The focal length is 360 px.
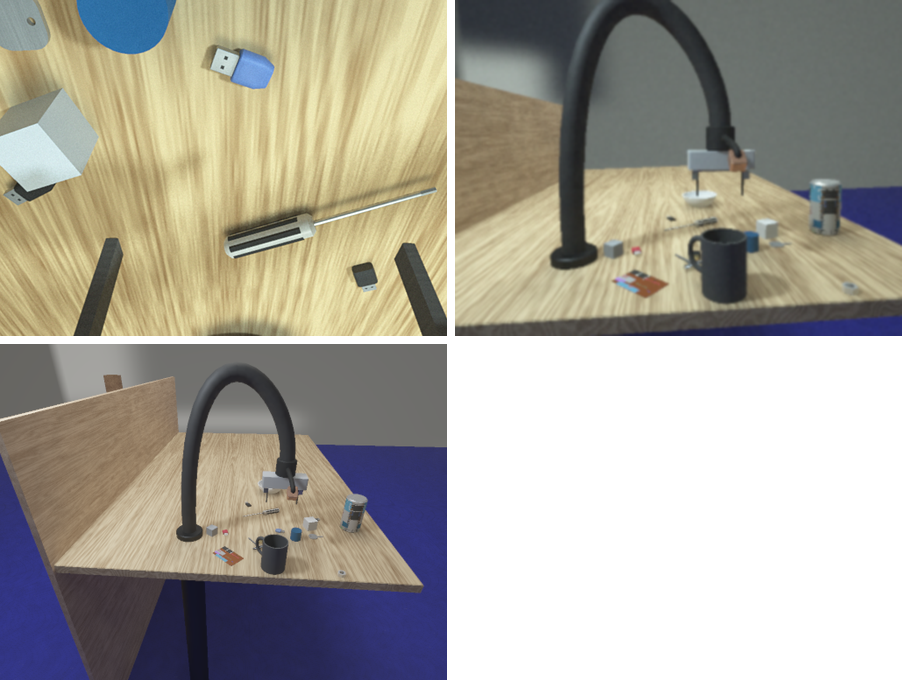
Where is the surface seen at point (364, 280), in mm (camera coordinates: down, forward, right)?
(96, 310, 122)

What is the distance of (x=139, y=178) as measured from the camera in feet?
0.806

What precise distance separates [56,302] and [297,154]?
26.9 cm

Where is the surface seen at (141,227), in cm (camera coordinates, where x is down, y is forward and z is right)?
(4.4, 27.8, -6.2)

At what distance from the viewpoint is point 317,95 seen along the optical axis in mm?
203

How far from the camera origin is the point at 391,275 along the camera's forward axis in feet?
1.044

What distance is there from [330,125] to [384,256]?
148 mm

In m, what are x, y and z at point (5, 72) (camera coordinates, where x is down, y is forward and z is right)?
(-0.051, 0.197, -0.115)

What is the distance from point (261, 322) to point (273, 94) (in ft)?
0.859

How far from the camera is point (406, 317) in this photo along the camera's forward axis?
1.204 feet

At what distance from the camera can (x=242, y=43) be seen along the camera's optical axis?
0.607 feet

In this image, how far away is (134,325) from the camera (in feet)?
1.235

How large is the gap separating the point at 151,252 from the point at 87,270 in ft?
0.206

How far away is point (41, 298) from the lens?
342 mm

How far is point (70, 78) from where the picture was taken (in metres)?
0.199

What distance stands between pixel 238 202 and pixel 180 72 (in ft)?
0.341

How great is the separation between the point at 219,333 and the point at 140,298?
101mm

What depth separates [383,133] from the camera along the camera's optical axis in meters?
0.220
